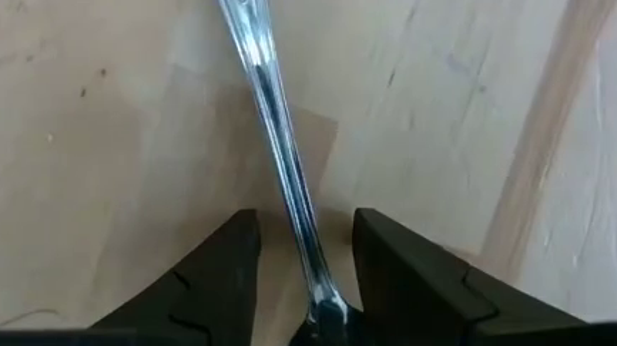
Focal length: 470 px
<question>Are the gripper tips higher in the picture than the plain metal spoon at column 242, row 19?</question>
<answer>No.</answer>
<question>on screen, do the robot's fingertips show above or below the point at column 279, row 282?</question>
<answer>In the picture, the robot's fingertips are above the point at column 279, row 282.</answer>
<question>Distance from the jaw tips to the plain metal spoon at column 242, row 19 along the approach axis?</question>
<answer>1.2 cm or so.</answer>
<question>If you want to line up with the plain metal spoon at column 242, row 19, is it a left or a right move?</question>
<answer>Left, I think.</answer>
